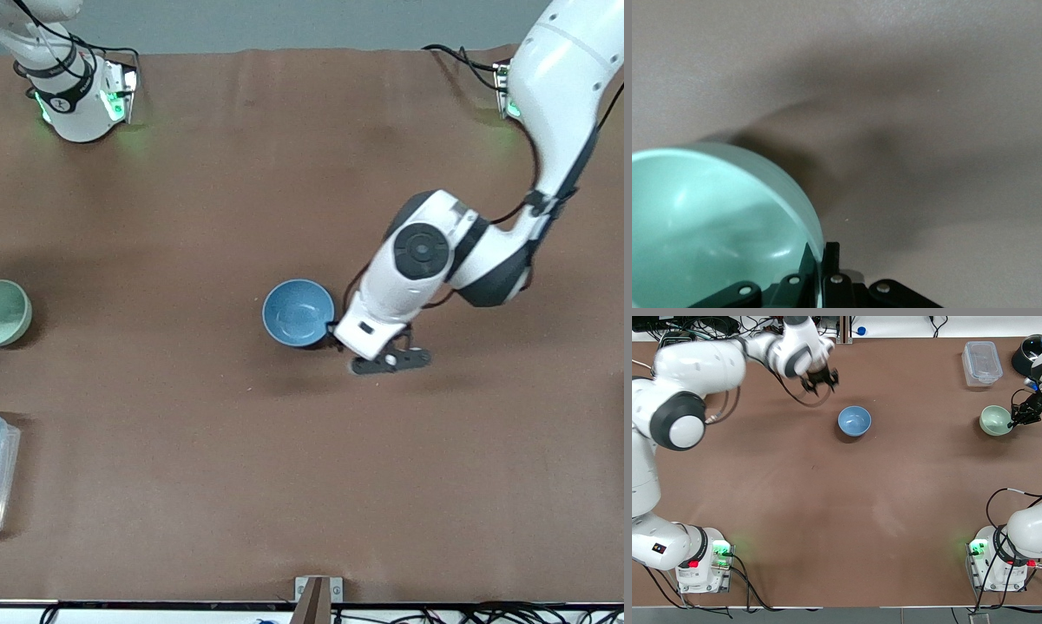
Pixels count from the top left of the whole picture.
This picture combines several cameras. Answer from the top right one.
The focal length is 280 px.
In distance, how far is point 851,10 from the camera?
13.8cm

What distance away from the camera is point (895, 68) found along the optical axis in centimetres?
14.4

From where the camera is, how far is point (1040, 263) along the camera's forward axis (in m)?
0.17

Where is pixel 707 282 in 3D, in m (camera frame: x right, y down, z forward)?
(-0.089, 0.089, 0.193)

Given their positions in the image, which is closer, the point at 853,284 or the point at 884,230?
the point at 853,284

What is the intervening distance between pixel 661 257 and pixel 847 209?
0.12 m

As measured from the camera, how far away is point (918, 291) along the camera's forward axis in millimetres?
200

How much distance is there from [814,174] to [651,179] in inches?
3.71

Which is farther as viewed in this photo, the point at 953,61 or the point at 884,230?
the point at 884,230

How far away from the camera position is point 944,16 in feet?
0.42

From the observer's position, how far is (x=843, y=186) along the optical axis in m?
0.18

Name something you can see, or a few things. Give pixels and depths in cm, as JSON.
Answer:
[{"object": "green bowl", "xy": [694, 219], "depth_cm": 19.3}]

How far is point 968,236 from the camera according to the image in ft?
0.56

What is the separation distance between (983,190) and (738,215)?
16.1 centimetres

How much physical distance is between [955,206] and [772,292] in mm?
113

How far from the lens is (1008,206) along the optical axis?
15.9 cm

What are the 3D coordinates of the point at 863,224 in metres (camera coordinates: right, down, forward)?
(0.018, 0.047, 0.187)

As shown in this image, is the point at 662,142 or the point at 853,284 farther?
the point at 662,142
